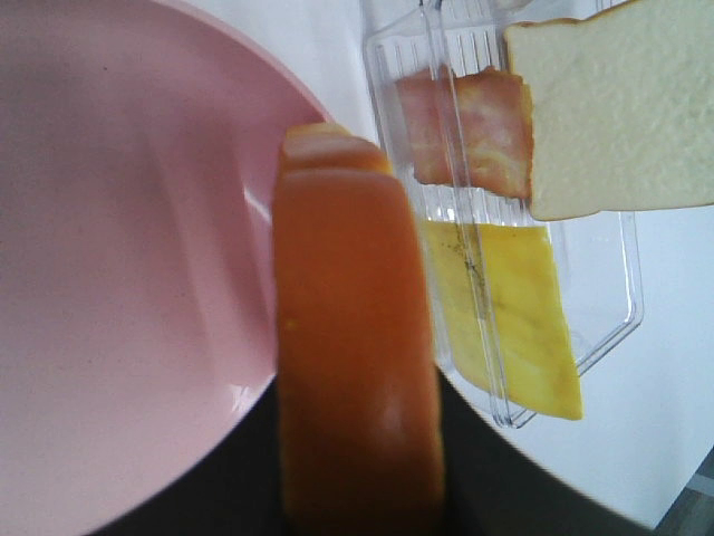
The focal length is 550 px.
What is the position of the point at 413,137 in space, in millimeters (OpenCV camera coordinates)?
(25, -45, 235)

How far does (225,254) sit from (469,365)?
4.85 inches

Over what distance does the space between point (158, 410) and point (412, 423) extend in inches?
5.99

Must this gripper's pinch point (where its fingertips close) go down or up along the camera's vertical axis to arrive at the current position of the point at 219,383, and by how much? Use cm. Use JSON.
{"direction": "down", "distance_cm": 2.0}

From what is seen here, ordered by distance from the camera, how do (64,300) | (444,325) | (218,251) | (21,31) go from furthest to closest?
(444,325) → (218,251) → (64,300) → (21,31)

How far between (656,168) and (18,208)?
0.27 m

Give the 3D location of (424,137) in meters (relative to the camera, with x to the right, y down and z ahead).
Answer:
(0.029, -0.044, 0.228)

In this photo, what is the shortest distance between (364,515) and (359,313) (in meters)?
0.02

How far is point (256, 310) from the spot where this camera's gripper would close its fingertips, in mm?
101

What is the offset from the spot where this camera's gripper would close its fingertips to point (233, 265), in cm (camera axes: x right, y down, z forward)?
(-4.5, -2.4, 8.6)

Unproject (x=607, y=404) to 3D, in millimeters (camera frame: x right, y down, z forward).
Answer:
(179, 114, 393)

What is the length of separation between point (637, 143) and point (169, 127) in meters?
0.22

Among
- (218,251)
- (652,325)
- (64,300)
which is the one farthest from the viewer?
(652,325)

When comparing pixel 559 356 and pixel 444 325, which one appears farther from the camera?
pixel 444 325

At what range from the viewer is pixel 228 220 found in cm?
20.5

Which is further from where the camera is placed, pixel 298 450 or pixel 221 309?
pixel 221 309

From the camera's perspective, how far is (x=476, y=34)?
0.29 metres

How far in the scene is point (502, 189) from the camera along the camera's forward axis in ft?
0.65

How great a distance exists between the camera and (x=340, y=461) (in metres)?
0.06

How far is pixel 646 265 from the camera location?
0.42 m

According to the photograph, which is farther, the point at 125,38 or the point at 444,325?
the point at 444,325

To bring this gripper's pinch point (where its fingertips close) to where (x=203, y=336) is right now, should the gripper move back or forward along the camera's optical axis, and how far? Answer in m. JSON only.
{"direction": "forward", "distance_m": 0.081}

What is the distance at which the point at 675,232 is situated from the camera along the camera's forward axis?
1.464ft

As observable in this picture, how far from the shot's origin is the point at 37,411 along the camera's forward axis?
0.17 metres

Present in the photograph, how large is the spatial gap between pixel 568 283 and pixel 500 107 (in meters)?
0.20

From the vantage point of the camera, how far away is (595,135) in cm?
27.9

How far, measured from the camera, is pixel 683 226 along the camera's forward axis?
1.492 ft
